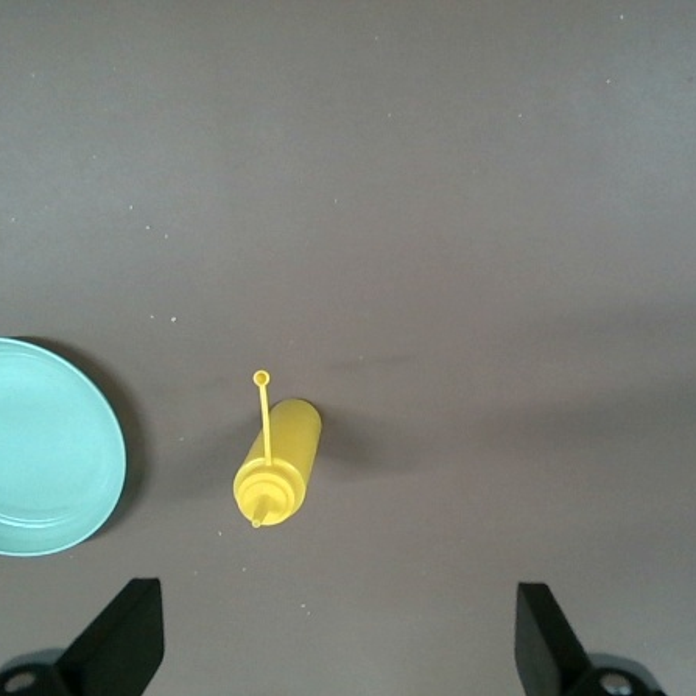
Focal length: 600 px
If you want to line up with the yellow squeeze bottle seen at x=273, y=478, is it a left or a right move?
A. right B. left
B. left
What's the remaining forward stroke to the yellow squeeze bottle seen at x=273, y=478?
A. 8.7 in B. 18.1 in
A. 8.7 in
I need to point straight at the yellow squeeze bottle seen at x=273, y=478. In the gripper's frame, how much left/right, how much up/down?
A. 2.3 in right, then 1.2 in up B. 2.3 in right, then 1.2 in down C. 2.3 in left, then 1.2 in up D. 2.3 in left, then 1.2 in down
D. 2.3 in left, then 1.2 in down
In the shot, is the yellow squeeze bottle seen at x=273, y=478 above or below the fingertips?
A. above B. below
A. above
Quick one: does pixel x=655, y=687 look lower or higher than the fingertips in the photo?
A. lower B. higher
A. lower
